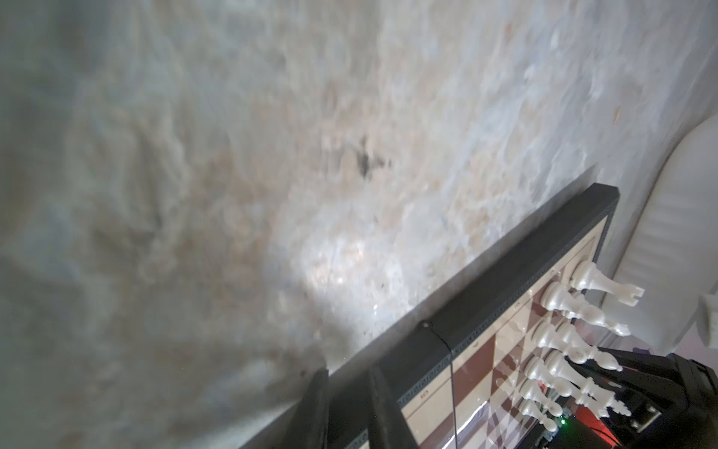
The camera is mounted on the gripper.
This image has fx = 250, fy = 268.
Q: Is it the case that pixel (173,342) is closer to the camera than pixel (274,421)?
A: Yes
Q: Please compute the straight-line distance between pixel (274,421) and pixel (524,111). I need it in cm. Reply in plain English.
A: My estimate is 14.6 cm.
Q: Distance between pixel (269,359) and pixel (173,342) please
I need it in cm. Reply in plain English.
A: Approximately 2.7 cm.
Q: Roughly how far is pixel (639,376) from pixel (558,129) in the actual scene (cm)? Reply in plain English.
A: They're about 23.9 cm apart.
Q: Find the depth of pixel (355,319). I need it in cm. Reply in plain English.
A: About 9.2 cm from the camera.
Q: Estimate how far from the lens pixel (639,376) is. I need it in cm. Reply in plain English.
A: That's 21.4 cm.
